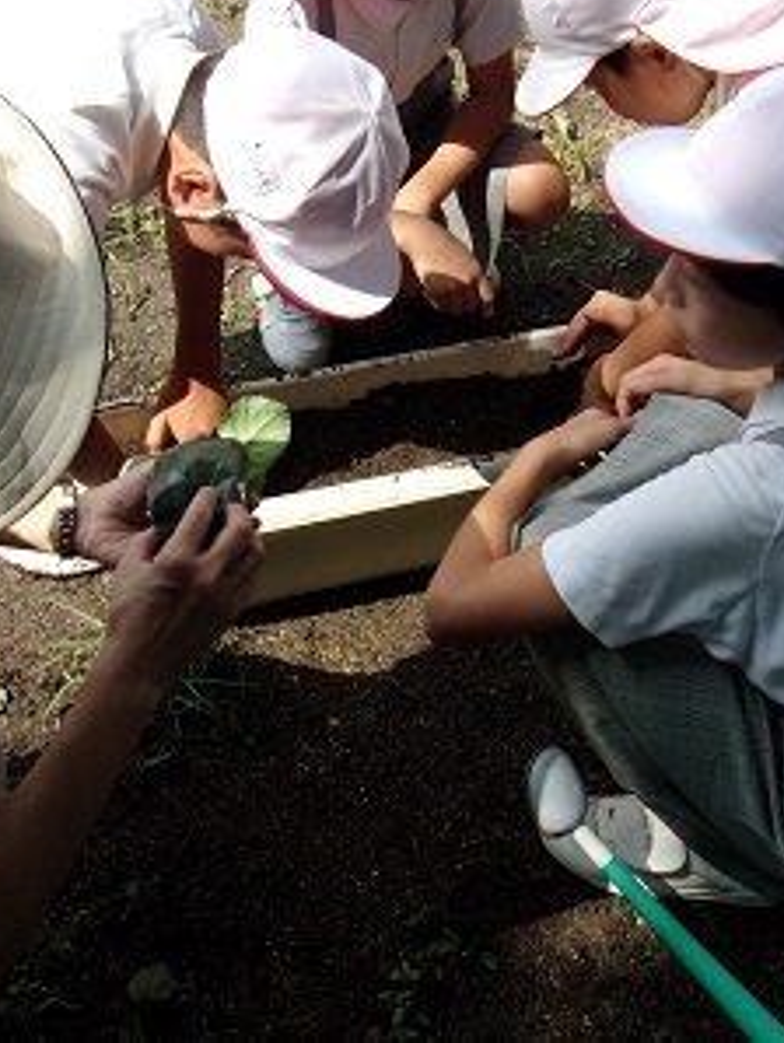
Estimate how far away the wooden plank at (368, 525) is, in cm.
230.1
